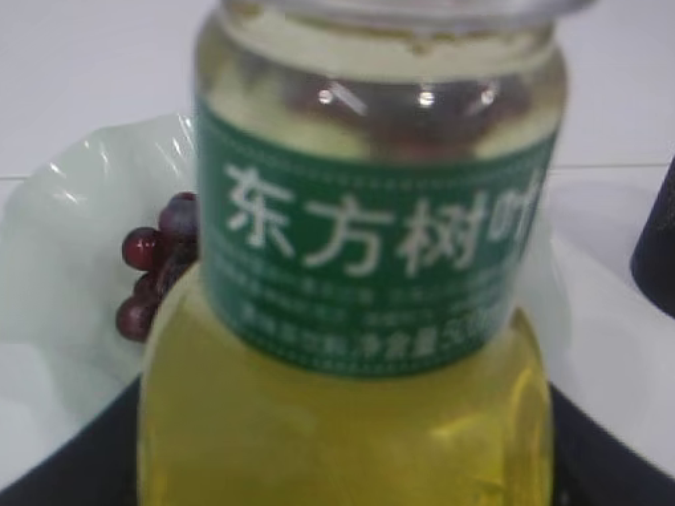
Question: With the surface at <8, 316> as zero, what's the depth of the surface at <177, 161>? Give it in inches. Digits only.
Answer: 4.1

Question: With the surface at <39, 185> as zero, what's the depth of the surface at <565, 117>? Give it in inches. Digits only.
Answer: 8.3

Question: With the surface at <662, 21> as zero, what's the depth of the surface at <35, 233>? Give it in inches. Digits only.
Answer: -17.1

